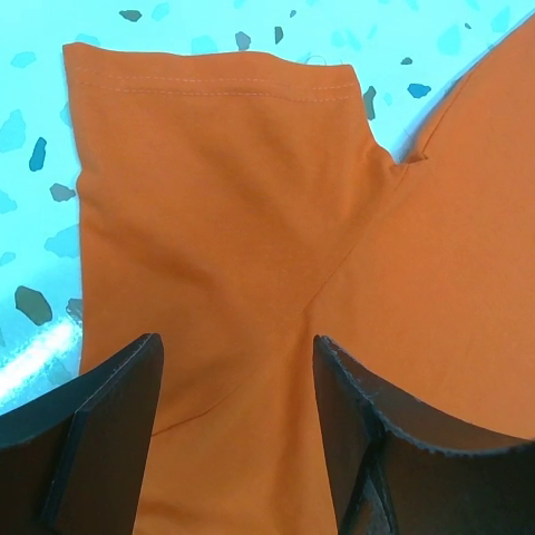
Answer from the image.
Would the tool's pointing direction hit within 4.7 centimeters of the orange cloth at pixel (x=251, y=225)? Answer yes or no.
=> Yes.
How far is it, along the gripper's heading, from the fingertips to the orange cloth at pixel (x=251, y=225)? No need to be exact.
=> 0.09 meters.
